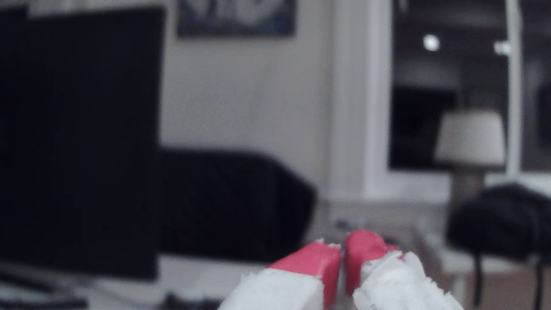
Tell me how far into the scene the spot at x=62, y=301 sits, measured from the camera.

661 millimeters

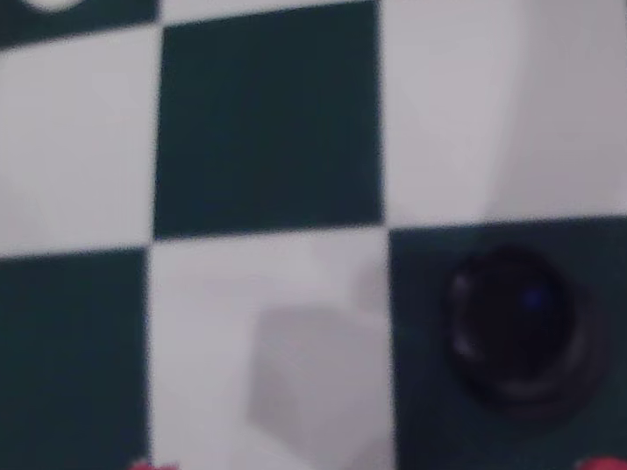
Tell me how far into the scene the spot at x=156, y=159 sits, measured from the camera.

169 millimeters

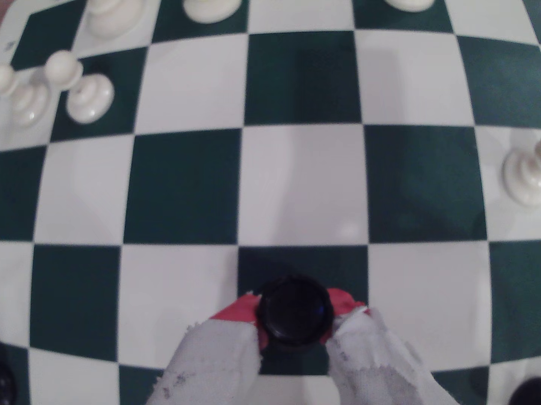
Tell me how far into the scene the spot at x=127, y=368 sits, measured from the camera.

126 millimeters

